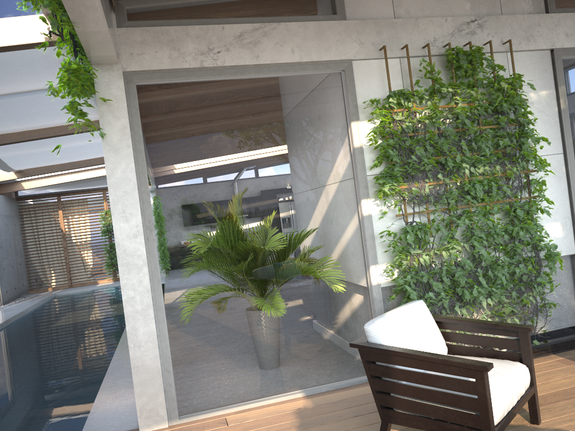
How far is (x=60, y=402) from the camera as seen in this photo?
16.0 ft

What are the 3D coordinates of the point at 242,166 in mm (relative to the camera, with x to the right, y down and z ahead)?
(-352, -387, 3924)

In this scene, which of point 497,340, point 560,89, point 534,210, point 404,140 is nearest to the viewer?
point 497,340

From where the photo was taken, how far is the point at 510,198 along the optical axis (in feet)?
14.2

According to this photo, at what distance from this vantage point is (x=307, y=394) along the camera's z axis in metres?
3.96

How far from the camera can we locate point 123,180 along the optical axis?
3654mm

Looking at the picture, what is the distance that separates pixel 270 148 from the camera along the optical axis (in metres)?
3.98

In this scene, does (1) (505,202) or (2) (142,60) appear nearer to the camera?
(2) (142,60)

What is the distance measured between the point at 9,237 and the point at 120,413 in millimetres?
12491

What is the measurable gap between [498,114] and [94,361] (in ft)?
17.9

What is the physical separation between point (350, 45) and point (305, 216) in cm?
146

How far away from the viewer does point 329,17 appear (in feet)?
13.4

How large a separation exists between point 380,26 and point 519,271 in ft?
7.80

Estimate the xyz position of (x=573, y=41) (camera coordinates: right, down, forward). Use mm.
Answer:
(2656, -1616, 4631)

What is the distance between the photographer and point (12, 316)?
11.0 m

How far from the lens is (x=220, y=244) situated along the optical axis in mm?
3867

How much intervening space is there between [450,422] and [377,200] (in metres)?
1.96

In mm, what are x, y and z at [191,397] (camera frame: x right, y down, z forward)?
(-731, 1379, 3780)

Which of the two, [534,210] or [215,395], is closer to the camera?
[215,395]

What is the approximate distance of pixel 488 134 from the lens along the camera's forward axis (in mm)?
4432

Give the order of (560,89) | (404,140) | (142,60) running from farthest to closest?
(560,89) > (404,140) > (142,60)

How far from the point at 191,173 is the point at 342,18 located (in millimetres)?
1796
